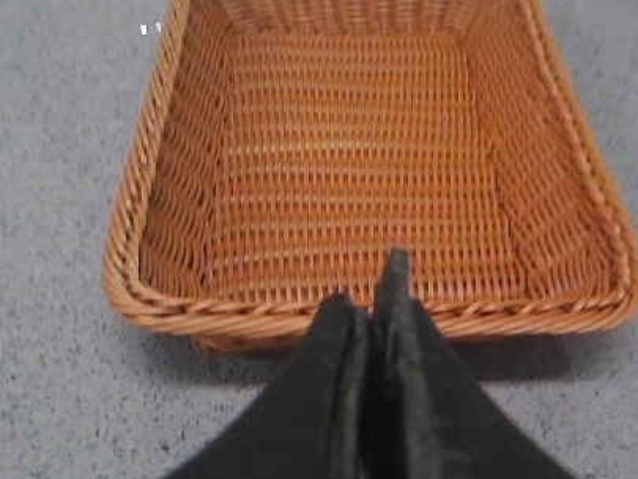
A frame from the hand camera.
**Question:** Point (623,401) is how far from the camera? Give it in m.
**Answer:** 0.38

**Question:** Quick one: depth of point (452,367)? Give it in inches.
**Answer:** 4

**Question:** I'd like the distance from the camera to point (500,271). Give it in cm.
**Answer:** 41

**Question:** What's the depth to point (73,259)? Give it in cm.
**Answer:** 43

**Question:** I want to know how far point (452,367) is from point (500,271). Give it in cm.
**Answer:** 32

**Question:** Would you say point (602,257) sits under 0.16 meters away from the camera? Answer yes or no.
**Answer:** no

